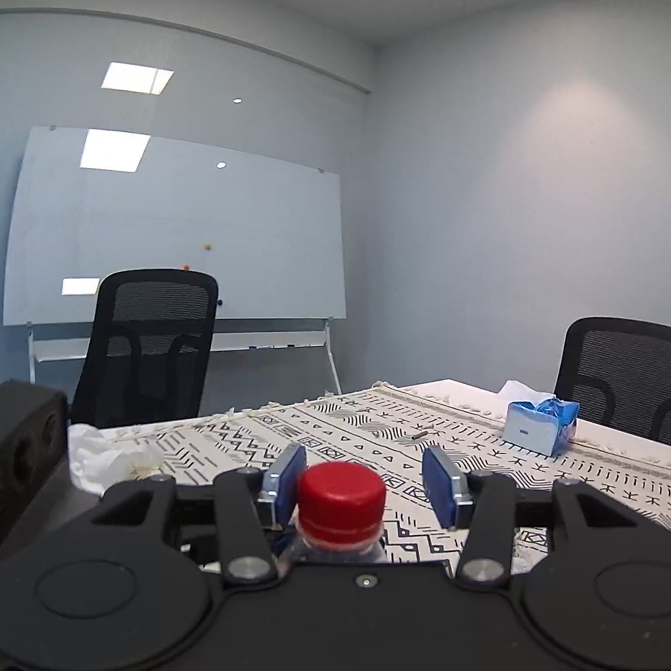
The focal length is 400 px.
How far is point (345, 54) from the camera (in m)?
2.15
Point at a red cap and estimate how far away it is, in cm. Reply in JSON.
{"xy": [340, 498], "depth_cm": 11.1}
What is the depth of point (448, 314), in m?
1.95
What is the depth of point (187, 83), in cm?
157.0
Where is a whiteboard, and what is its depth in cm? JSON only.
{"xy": [267, 215], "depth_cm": 192.3}
